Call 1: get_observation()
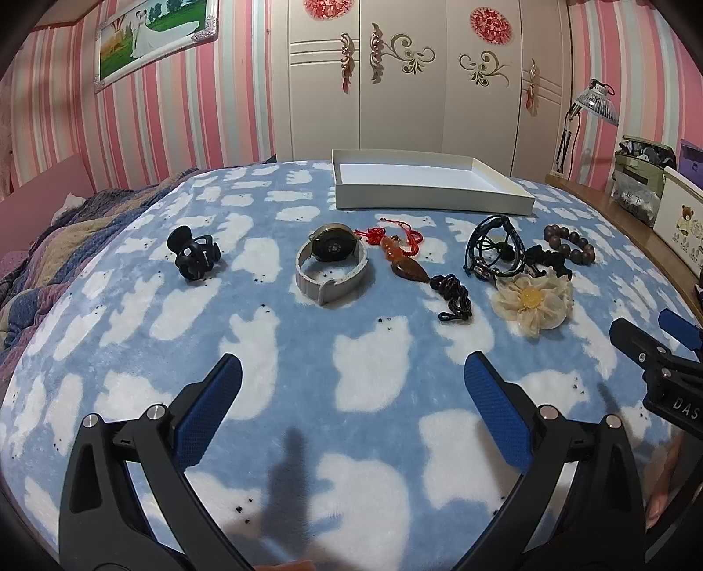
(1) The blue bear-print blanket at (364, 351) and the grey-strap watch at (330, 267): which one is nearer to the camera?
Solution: blue bear-print blanket
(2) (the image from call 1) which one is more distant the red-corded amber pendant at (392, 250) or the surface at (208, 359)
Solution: red-corded amber pendant at (392, 250)
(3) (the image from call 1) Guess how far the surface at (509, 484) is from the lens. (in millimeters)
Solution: 100
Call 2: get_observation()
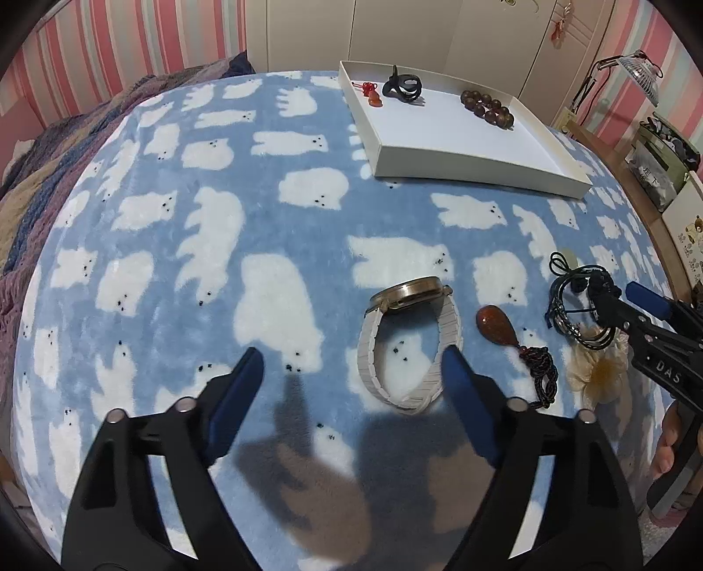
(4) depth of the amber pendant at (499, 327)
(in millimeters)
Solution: 168
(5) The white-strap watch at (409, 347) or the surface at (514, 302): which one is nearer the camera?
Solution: white-strap watch at (409, 347)
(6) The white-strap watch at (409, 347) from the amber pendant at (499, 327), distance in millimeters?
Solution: 68
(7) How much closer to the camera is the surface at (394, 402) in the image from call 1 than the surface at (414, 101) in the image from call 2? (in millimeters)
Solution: 163
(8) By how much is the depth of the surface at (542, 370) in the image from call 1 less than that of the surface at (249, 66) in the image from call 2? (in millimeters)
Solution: 586
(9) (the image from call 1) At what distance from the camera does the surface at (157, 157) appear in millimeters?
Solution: 1607
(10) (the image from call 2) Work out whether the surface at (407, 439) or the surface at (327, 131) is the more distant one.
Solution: surface at (327, 131)
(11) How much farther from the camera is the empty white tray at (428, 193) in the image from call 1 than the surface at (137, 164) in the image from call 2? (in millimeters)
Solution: 143
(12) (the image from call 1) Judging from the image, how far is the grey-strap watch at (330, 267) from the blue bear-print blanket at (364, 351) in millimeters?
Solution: 101
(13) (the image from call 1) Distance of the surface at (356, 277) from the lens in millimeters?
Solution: 222
